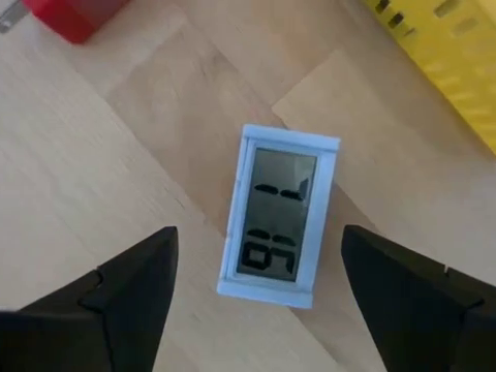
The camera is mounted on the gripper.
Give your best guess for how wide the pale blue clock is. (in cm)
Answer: 3.4cm.
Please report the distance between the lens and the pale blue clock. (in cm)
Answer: 12.2cm.
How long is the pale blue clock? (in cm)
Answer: 6.1cm.
